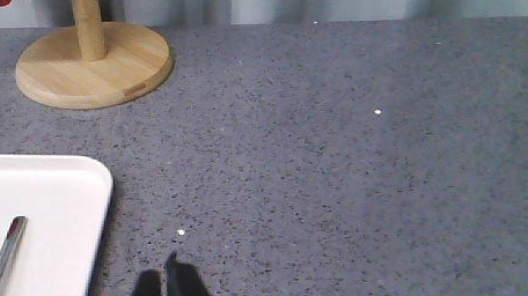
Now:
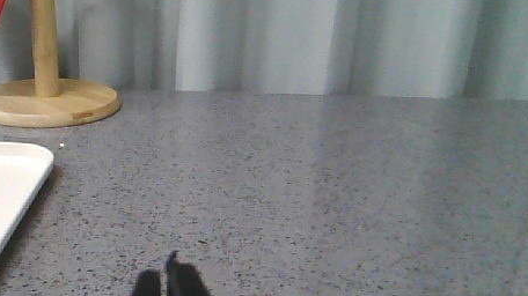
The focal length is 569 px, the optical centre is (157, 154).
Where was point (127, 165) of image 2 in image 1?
[189, 173]
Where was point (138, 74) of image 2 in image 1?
[189, 6]
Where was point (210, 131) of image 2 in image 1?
[275, 101]
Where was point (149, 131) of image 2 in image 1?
[209, 106]
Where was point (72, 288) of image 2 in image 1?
out of view
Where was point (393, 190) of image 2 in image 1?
[486, 201]
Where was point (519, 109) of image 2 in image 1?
out of view
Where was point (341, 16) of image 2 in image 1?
out of view
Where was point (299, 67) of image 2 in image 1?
out of view
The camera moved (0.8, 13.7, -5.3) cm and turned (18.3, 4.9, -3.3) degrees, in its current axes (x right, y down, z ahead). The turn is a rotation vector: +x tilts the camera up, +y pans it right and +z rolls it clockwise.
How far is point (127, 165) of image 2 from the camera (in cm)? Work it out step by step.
Match in image 1: (189, 173)
Lens distortion: small
Without the rotation = (189, 173) rotated by (-18.3, -4.9, 3.3) degrees = (134, 364)
Parallax in y = 364 - 165 = 199 px
Pixels from centre = 364 - 154 = 210 px
Depth = (focal length × move down - pixels from centre × move ahead) / parallax = (569 × 13.7 - 210 × (-5.3)) / 199 = (7795.3 - (-1113)) / 199 = 8908.3 / 199 = 44.8 cm
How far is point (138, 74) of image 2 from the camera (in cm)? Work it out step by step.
Match in image 1: (189, 6)
Lens distortion: small
Without the rotation = (189, 6) rotated by (-18.3, -4.9, 3.3) degrees = (143, 192)
Parallax in y = 192 - 74 = 118 px
Pixels from centre = 192 - 154 = 38 px
Depth = (focal length × move down - pixels from centre × move ahead) / parallax = (569 × 13.7 - 38 × (-5.3)) / 118 = (7795.3 - (-201.4)) / 118 = 7996.7 / 118 = 67.8 cm
